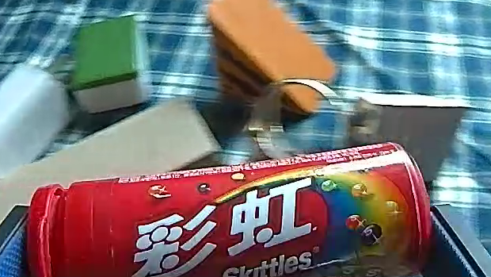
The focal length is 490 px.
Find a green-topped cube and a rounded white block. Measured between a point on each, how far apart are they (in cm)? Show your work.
Green-topped cube: pixel (108, 62), depth ≈ 19.9 cm
Rounded white block: pixel (12, 121), depth ≈ 16.8 cm
Offset in the image plane ≈ 3.8 cm
Depth offset = 19.9 − 16.8 = 3.1 cm
Total distance = √(offset in the image plane² + depth offset²) = √(3.8² + 3.1²) = 4.9 cm
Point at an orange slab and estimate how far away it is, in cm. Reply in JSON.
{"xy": [269, 42], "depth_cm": 19.0}
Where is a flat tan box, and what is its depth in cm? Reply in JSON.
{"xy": [107, 157], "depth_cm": 16.7}
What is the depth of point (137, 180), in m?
0.103
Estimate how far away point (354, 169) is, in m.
0.101
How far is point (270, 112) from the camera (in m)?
0.177
